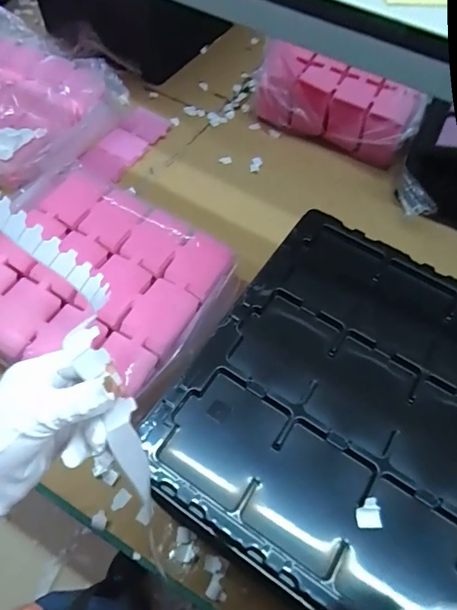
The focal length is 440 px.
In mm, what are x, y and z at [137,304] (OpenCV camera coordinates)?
(-131, -1, 623)

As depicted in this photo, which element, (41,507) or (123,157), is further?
(41,507)

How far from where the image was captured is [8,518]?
1.197 m

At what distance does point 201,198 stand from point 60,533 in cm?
100.1

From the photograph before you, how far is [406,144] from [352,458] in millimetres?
775

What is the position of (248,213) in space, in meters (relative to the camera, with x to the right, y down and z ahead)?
(0.041, -0.188, 0.891)

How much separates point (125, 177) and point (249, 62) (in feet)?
1.655

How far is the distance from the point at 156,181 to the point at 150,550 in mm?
682

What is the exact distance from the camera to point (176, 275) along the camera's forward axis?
2.146 feet

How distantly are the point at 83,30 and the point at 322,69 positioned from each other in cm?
61.3

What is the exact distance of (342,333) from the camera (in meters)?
0.428

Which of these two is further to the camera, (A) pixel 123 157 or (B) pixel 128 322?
(A) pixel 123 157

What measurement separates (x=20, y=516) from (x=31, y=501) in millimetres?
48

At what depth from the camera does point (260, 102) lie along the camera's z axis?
3.291ft

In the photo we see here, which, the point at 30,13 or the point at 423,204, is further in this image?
the point at 30,13

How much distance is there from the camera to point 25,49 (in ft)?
3.544

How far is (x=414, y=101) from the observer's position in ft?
3.058

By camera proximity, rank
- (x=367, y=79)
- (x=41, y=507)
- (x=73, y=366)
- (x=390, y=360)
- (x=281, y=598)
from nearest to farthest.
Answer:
(x=73, y=366), (x=390, y=360), (x=281, y=598), (x=367, y=79), (x=41, y=507)

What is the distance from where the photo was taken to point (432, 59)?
0.377 meters

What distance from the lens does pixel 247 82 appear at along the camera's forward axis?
112.4cm

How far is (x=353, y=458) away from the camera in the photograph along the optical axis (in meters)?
0.371

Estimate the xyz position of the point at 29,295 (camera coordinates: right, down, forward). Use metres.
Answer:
(-0.285, -0.013, 0.623)

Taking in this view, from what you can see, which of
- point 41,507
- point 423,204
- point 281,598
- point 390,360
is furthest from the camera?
point 41,507
